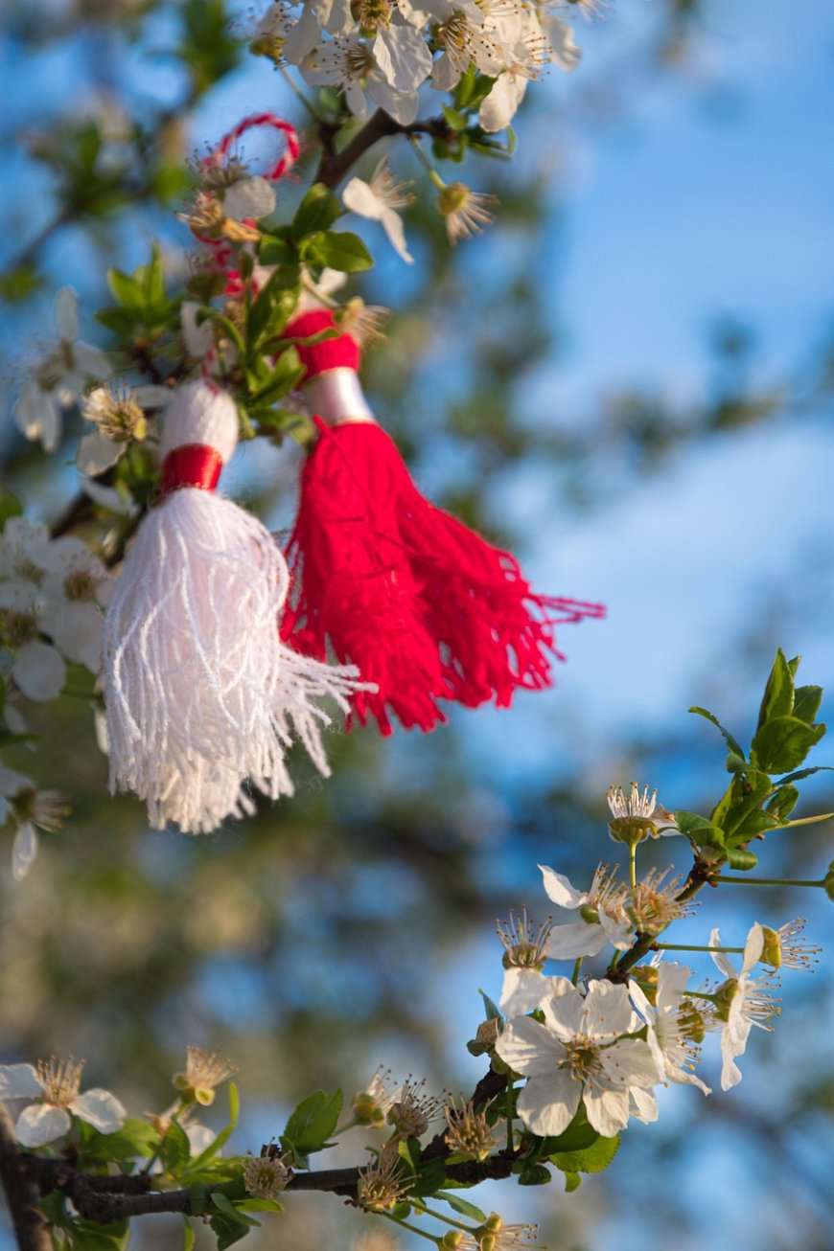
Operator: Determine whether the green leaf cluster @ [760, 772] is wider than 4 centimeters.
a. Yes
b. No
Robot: b.
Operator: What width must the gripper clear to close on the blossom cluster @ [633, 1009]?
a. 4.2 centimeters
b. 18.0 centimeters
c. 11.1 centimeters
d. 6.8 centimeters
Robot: a.
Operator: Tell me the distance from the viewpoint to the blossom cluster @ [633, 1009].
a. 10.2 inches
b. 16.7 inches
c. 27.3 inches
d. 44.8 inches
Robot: a.
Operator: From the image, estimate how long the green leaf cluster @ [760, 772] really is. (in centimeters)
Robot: 2.9 centimeters.
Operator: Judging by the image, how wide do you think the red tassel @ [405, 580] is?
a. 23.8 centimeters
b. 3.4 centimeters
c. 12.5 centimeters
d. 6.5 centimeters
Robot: b.
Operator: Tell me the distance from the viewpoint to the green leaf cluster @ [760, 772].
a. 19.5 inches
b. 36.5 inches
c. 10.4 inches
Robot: c.
